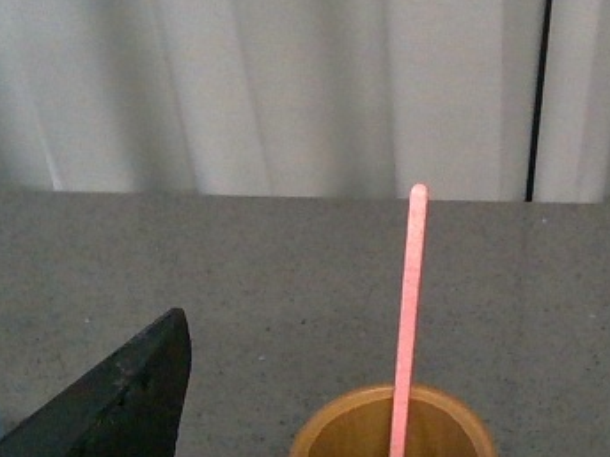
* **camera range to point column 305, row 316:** 540 mm
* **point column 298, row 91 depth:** 620 mm
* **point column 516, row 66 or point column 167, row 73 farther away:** point column 167, row 73
